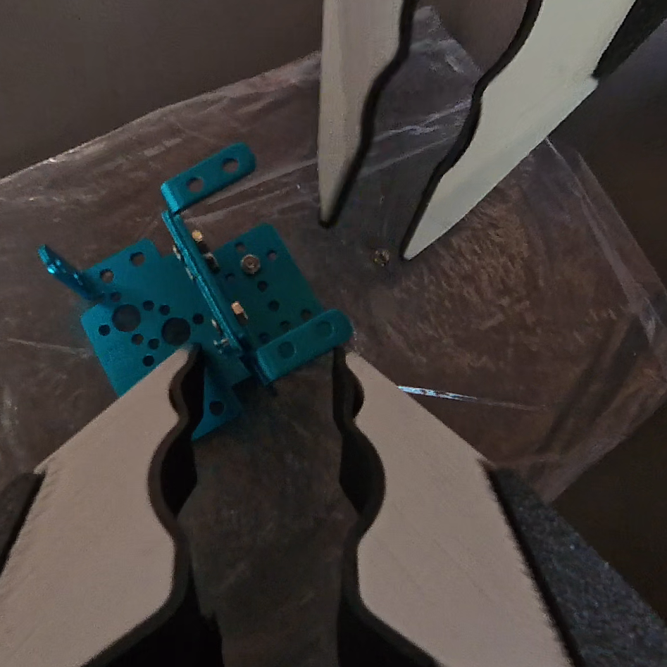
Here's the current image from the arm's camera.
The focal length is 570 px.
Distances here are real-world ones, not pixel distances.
the spot at pixel (610, 67) → the spot at pixel (630, 622) length	13.0cm
the spot at pixel (132, 120) distance from lens	19.1cm
depth of the spot at pixel (610, 67)	15.2cm
the spot at pixel (201, 122) observed depth	19.7cm
camera-to-spot at pixel (378, 320) distance	18.4cm
camera-nearest of the spot at pixel (630, 622) and the spot at pixel (423, 328)	The spot at pixel (630, 622)
camera depth of the spot at pixel (70, 39)	19.8cm
dist the spot at pixel (423, 328) to the spot at pixel (378, 320)	1.5cm
